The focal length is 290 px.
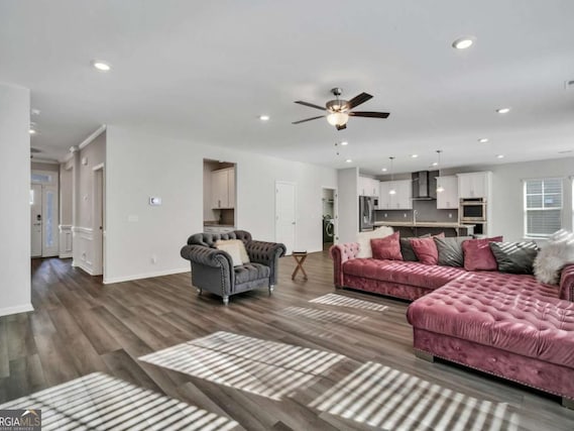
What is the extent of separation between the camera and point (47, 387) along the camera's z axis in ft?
7.04

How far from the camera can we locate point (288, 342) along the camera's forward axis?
9.14ft

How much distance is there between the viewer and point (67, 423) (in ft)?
5.83

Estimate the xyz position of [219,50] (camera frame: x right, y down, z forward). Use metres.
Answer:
(-0.62, -1.52, 2.74)

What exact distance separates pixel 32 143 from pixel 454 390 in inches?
334

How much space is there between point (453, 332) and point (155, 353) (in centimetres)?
247

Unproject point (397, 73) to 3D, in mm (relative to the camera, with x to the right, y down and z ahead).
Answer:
(1202, -1533, 3112)

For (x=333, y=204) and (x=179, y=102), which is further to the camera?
(x=333, y=204)

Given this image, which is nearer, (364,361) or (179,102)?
(364,361)

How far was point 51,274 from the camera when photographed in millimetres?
6142

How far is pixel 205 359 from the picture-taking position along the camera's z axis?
249cm

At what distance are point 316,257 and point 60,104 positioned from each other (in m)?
6.06

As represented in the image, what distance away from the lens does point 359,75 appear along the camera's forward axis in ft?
10.4

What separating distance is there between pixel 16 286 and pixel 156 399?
9.80 feet

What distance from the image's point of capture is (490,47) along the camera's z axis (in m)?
2.59

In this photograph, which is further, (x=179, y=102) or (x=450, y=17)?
(x=179, y=102)

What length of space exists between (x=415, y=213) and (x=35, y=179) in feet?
39.1

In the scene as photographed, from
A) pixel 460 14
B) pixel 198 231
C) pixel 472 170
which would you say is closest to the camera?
pixel 460 14

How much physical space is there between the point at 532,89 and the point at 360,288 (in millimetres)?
3379

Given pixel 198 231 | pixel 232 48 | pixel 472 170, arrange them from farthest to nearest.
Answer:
pixel 472 170 → pixel 198 231 → pixel 232 48

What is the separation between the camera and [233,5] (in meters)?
2.13

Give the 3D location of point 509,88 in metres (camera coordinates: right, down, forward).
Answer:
(2.70, -1.53, 3.42)

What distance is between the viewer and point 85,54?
9.35 ft
